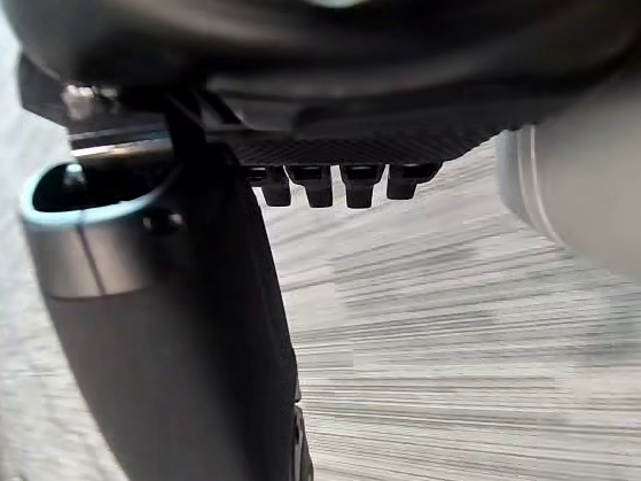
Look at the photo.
camera to point (52, 242) distance pls
No need to be exact. Don't use digits.
forty-four millimetres

How far apart are point (295, 409) and point (122, 272) in real space, point to point? No need to be exact. Don't use digits.
sixty millimetres

Relative to the camera, is point (295, 409) nearer than point (384, 137)? (yes/no)
no

Depth of point (255, 307) from the viewer? No need to be exact. Don't use digits.
sixty-four millimetres

In this image, which is closer: point (122, 272) or point (447, 471)?
point (122, 272)

Depth estimate for point (463, 243), please. No need to be exact. Don't use digits.
six hundred twenty-eight millimetres

